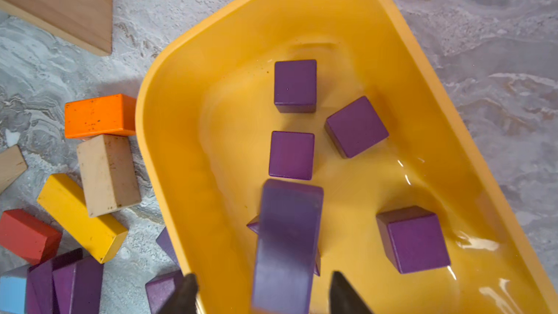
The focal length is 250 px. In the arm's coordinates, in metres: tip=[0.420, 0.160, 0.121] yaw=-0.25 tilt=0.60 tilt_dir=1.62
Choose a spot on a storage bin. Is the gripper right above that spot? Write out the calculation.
Storage bin: pixel (174, 159)
Where the gripper would land: (266, 276)
Offset right in the image ~ -0.074 m
Offset up in the image ~ 0.050 m
Image right, in the arm's axes = (cos(yaw), sin(yaw)) = (cos(-0.25), sin(-0.25)) = (0.969, -0.247)
Image up, in the arm's axes = (-sin(yaw), cos(yaw)) = (0.247, 0.969)
Move = offset right * image right + offset up * image up = -0.074 * (0.969, -0.247) + 0.050 * (0.247, 0.969) = (-0.059, 0.067) m
New position = tip + move = (0.420, 0.160) + (-0.059, 0.067) = (0.361, 0.227) m
Distance to move = sqrt((-0.059)**2 + 0.067**2) = 0.089 m
Lined up (within 0.02 m)? 0.089 >= 0.02, so no
